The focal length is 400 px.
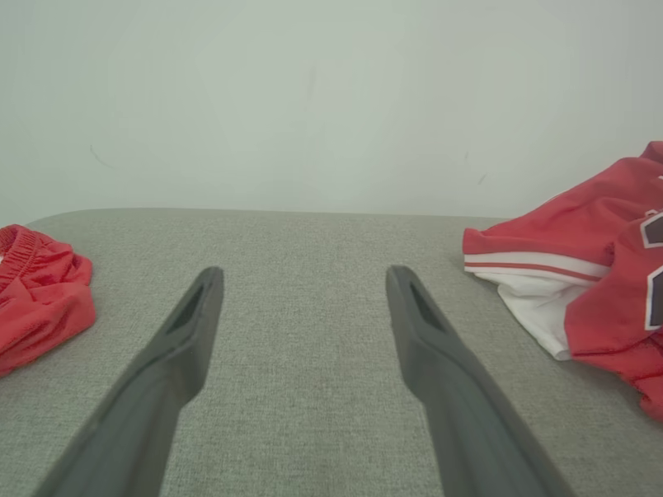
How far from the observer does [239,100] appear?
55.1cm

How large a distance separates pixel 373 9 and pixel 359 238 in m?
0.322

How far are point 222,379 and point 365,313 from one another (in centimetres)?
11.1

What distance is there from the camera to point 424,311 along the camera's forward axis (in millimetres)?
95

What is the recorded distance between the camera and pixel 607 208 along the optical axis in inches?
11.72

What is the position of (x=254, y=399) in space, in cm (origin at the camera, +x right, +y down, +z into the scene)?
(-4.4, 8.6, 21.9)

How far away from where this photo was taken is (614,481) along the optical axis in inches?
7.70

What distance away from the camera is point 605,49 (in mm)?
563

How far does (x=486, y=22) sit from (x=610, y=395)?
1.588 ft

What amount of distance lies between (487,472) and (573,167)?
682 millimetres

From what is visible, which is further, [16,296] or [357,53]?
[357,53]

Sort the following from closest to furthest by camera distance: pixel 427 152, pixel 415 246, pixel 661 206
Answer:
1. pixel 661 206
2. pixel 415 246
3. pixel 427 152

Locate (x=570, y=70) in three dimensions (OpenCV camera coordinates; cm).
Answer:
(32.6, -24.4, 57.0)

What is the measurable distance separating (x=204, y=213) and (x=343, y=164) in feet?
0.785

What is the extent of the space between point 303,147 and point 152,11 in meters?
0.258

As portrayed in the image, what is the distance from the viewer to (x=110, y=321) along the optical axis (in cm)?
26.6

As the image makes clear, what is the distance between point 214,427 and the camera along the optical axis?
203 millimetres

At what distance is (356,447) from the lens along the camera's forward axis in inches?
7.87

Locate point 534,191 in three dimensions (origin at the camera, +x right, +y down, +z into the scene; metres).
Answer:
(0.315, -0.087, 0.642)

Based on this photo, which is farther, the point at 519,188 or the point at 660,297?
the point at 519,188

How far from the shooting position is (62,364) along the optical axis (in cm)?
22.9

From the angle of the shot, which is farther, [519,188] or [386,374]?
[519,188]

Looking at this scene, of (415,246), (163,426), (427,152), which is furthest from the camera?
(427,152)
